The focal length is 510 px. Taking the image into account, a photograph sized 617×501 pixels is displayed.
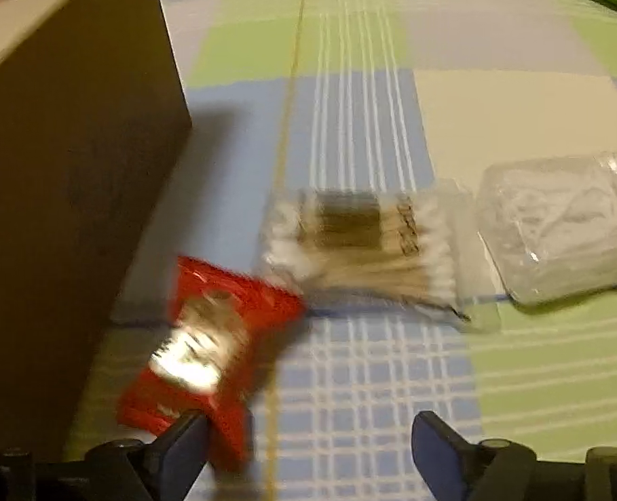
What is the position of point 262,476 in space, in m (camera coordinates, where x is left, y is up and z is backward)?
(0.016, -0.077, -0.160)

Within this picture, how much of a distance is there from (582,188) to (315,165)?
0.135m

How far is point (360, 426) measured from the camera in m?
0.171

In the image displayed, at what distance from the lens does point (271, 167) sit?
268 mm

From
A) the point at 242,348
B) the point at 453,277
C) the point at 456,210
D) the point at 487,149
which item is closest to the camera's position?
the point at 242,348

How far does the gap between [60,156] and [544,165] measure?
0.193 m

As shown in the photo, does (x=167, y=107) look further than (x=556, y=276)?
Yes

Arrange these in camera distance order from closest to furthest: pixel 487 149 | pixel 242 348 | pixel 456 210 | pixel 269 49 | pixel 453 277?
1. pixel 242 348
2. pixel 453 277
3. pixel 456 210
4. pixel 487 149
5. pixel 269 49

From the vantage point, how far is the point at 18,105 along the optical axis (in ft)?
0.431

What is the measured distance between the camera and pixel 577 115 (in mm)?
275

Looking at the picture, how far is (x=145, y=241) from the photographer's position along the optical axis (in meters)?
0.235

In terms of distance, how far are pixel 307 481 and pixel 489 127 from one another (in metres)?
0.216

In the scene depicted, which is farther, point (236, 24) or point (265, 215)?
point (236, 24)

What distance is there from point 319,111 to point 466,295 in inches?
6.08

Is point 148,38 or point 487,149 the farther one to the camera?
point 487,149

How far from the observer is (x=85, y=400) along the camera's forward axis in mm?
182

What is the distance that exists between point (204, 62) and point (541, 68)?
23.9cm

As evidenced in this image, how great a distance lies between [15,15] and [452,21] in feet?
1.004

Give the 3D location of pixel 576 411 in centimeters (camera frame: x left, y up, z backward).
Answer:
(-10.1, -5.9, -16.4)

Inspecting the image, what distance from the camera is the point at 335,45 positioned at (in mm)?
344

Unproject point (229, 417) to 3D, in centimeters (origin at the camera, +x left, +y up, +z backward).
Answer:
(2.6, -5.5, -15.8)

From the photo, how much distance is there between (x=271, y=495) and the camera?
0.510 ft

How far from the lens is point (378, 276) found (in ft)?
0.623
